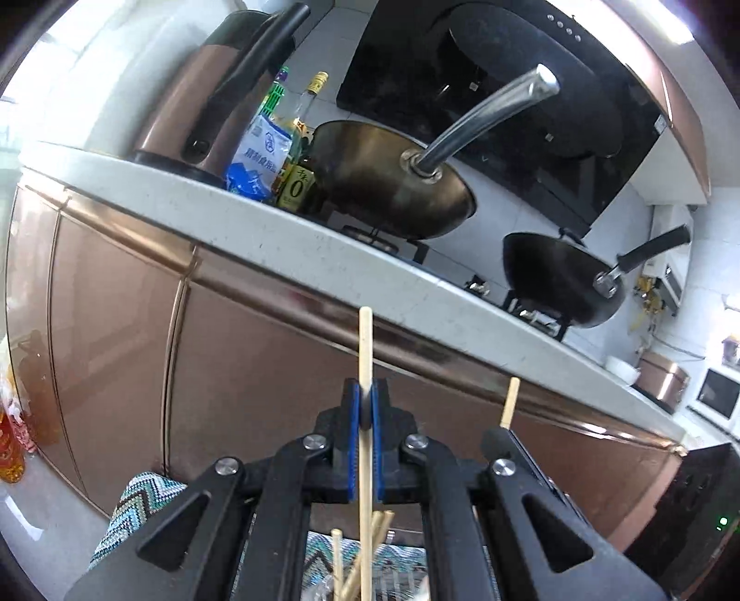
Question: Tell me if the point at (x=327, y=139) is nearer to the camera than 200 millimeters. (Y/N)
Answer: N

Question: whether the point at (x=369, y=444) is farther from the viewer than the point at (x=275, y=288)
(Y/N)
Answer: N

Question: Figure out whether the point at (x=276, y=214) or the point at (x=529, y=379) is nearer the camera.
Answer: point at (x=276, y=214)

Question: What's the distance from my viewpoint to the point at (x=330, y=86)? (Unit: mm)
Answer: 662

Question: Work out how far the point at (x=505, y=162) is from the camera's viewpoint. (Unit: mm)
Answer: 671

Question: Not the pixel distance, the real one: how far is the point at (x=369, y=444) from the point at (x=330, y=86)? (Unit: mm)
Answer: 929

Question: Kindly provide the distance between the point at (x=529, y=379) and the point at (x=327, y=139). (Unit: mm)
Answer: 424

